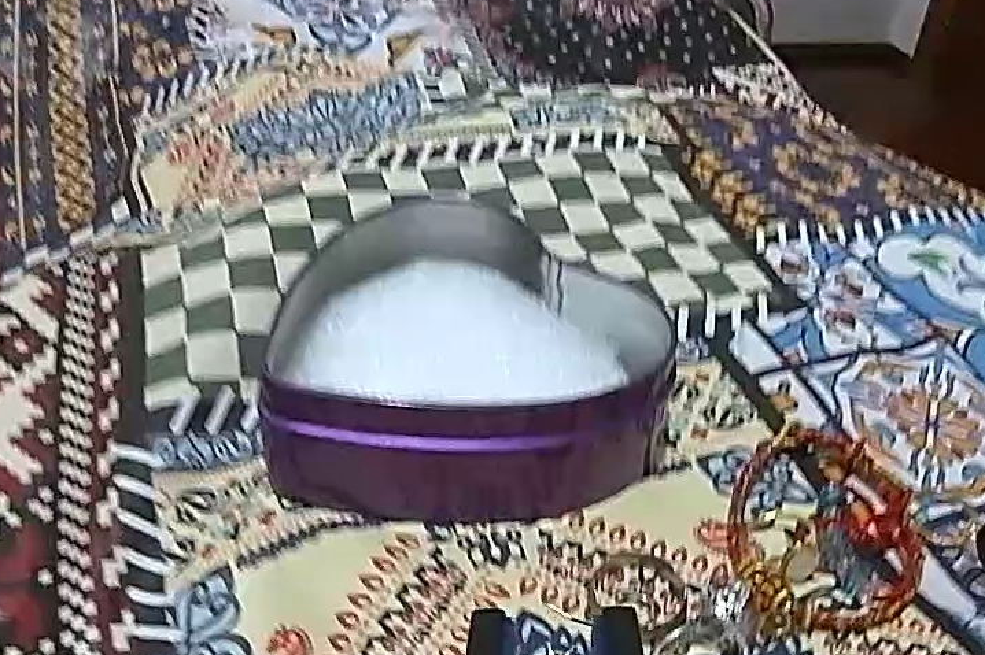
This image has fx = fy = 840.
How wide does the hand have to open to take the purple heart-shaped box seen at 445,465?
9.6 cm
Find the depth of the purple heart-shaped box seen at 445,465.
18.2 cm
I'd like the distance from the camera to the patchwork bedspread seen at 3,607.
17.0 cm
